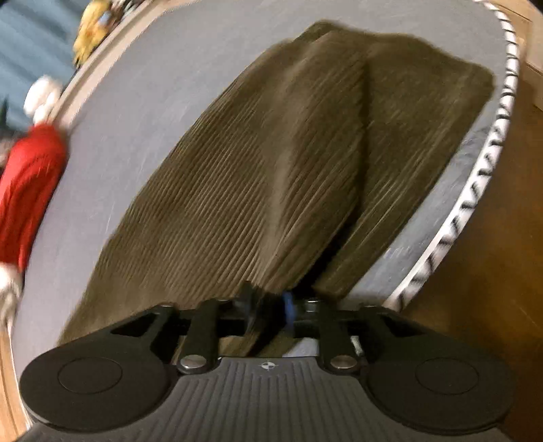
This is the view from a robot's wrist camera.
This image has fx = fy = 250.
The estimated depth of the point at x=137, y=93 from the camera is 50 centimeters.
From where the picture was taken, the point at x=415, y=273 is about 14 centimeters away.
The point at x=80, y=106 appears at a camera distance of 96 centimeters.
